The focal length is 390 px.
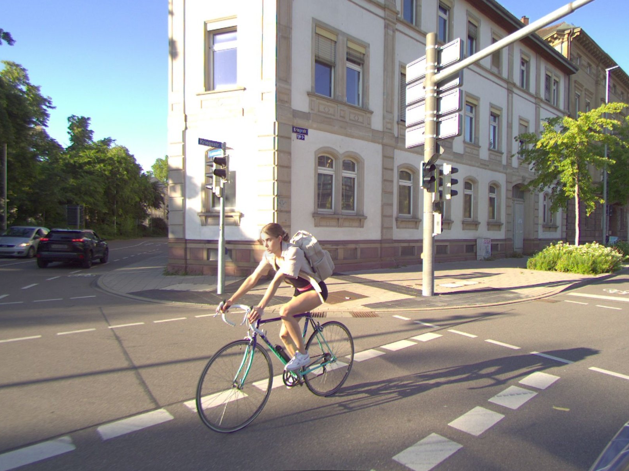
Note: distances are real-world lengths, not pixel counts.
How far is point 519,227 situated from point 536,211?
1.65 meters

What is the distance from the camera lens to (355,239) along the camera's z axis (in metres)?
13.4

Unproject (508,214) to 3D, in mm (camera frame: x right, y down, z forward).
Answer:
(10460, -1074, 20682)

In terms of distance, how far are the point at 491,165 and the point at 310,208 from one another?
11.9m

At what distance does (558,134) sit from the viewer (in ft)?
51.1

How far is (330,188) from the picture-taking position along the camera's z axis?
12921 millimetres

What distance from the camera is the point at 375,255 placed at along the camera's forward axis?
14064 millimetres

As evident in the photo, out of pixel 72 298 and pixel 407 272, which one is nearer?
pixel 72 298

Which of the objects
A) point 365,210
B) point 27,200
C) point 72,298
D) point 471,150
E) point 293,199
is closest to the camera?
point 72,298

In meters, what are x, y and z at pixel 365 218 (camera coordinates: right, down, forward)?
(1.78, -0.58, 13.63)

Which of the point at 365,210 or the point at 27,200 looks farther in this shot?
the point at 27,200

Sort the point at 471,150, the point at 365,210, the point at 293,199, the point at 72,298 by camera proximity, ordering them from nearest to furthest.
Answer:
the point at 72,298
the point at 293,199
the point at 365,210
the point at 471,150

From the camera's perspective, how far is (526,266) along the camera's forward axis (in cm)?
1541

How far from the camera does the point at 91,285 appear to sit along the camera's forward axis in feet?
36.5

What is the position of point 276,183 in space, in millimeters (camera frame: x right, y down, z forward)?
(-1096, -1469, 11330)

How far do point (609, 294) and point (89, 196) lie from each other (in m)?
49.3

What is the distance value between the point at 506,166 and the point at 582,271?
27.1 ft

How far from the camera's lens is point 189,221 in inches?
493

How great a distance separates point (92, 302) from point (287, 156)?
6.17 meters

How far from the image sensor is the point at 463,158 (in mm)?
17833

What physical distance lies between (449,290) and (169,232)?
871cm

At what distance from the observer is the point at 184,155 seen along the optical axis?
12467 millimetres

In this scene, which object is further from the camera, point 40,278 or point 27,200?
point 27,200
